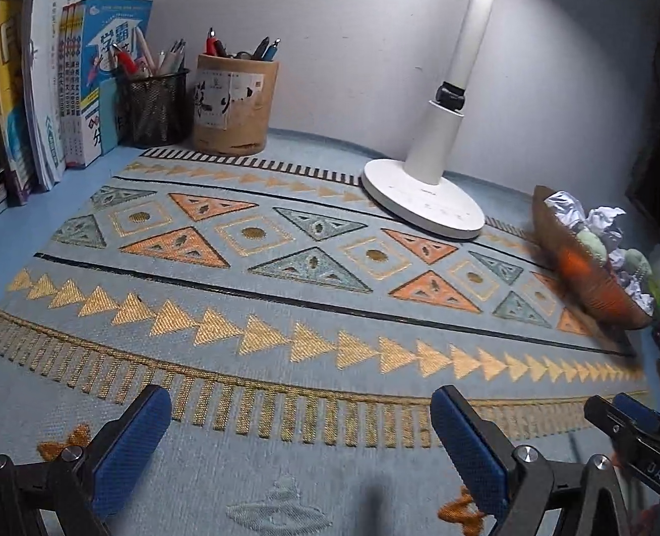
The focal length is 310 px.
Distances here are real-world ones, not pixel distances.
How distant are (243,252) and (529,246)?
0.381 meters

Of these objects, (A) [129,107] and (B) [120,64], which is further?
(A) [129,107]

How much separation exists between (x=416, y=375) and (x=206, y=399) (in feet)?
0.394

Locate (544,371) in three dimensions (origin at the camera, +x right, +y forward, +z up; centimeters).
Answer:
(18.1, 20.2, -7.9)

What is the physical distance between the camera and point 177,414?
0.121m

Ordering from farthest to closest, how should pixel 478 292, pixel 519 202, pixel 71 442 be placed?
pixel 519 202 > pixel 478 292 > pixel 71 442

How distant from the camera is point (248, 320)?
17.4cm

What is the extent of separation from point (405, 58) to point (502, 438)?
42.7 cm

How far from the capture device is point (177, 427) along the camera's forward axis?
4.57 inches

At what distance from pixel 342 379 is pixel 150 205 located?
21.6 cm

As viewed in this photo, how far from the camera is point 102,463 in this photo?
50 millimetres

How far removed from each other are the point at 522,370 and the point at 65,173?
50.4cm

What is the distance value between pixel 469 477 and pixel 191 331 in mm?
152

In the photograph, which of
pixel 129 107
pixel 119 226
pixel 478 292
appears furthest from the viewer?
pixel 129 107

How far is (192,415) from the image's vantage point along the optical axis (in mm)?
123

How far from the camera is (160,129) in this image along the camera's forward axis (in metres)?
0.326

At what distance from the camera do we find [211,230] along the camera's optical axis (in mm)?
229

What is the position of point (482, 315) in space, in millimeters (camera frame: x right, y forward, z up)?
(127, 232, -37)

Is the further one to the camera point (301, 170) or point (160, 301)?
point (301, 170)

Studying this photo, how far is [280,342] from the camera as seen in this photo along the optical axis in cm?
16.8

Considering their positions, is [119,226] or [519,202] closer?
[119,226]

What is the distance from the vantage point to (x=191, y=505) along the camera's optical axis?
9.1 centimetres

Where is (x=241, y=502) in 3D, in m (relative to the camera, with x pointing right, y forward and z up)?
(-0.035, 0.099, -0.099)
